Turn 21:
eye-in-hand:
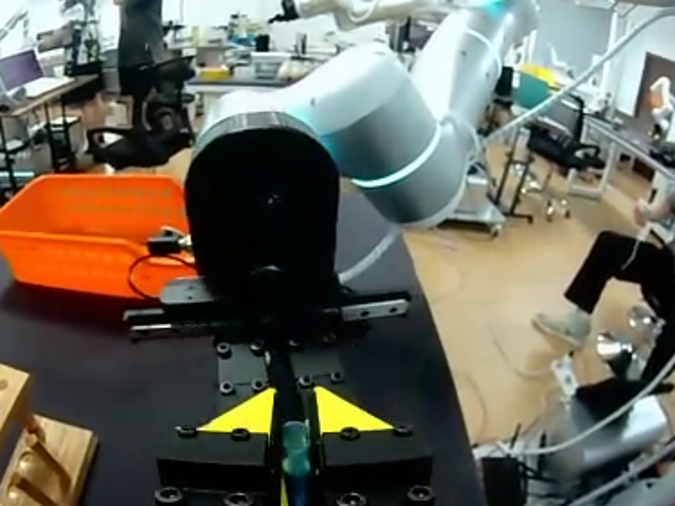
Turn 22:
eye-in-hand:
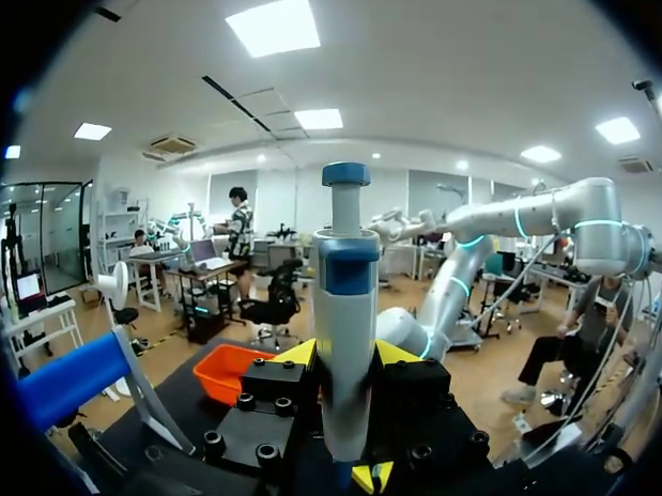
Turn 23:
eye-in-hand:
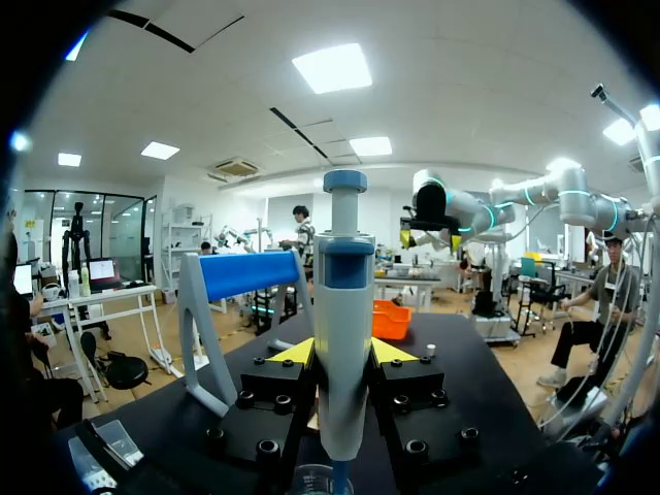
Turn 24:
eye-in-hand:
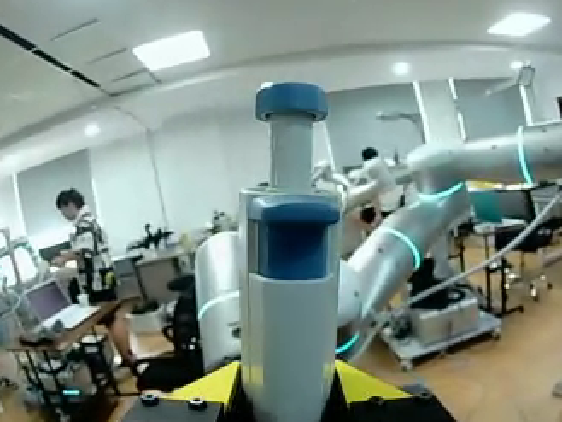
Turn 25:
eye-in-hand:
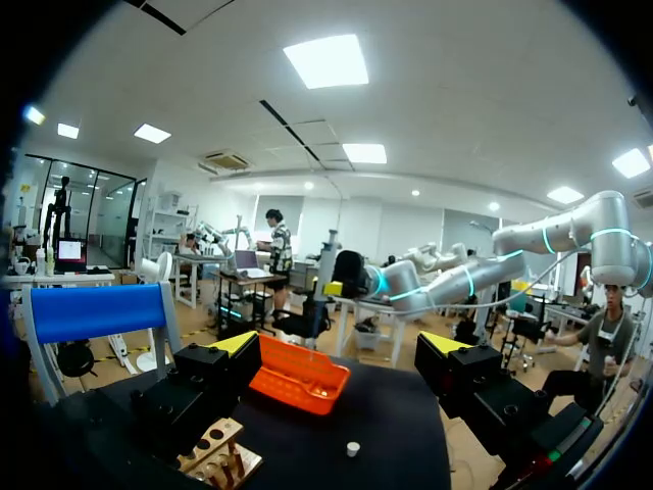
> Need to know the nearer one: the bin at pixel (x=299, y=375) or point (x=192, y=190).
the bin at pixel (x=299, y=375)
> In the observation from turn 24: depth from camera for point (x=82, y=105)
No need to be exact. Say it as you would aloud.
three hundred fifty centimetres
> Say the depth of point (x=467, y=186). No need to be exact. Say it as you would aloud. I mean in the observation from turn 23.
four hundred thirty-seven centimetres
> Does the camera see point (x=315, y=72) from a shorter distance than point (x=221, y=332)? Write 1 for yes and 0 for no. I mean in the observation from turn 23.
1
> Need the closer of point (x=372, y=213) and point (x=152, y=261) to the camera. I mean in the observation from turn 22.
point (x=152, y=261)
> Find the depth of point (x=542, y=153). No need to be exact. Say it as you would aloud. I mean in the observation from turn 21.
two hundred fifty-four centimetres
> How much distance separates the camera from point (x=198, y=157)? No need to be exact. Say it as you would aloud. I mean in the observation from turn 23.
two hundred ninety-six centimetres
